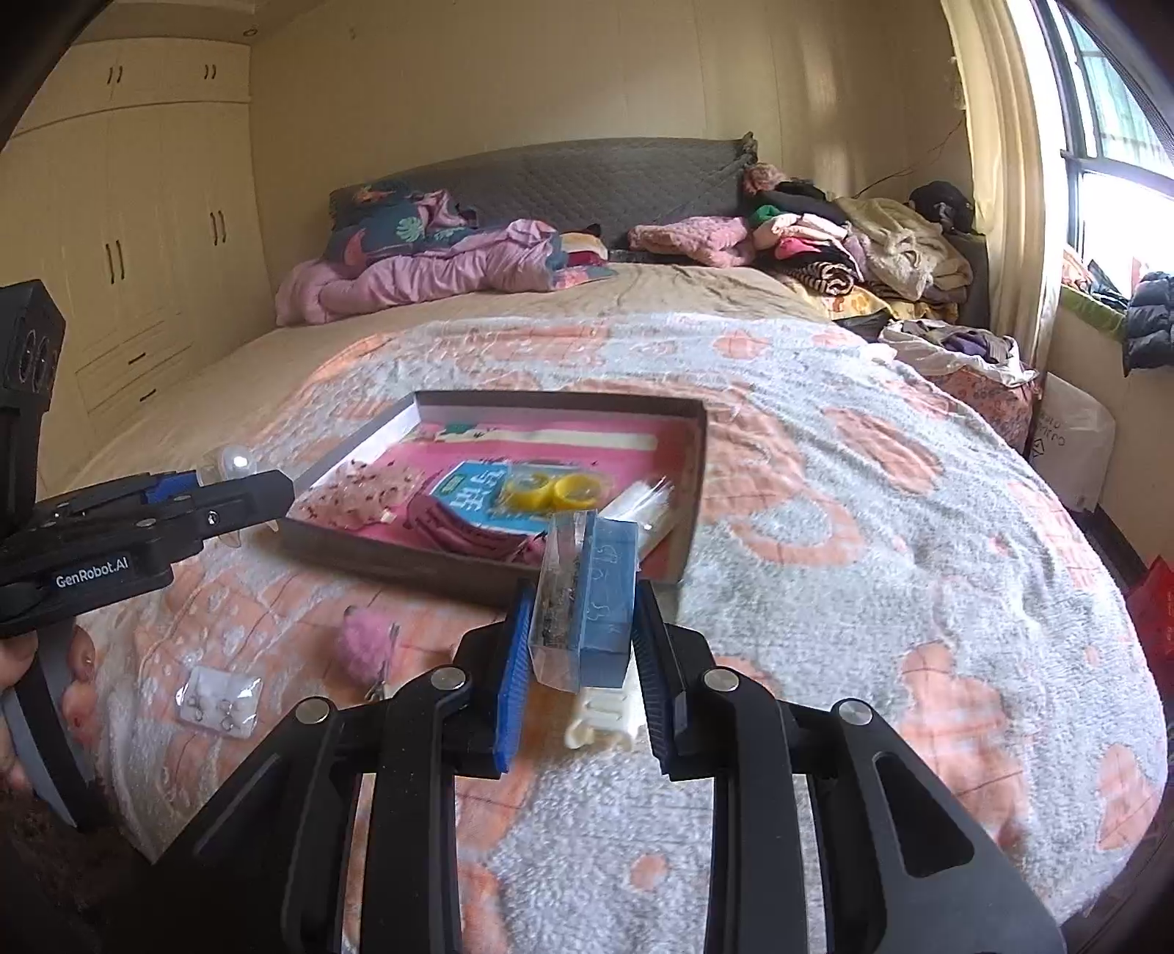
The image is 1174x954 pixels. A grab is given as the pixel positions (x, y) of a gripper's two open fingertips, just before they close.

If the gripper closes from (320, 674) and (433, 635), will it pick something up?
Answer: Yes

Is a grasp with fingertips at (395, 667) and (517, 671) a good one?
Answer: No

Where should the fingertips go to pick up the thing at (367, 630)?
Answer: [[349, 703], [400, 618]]

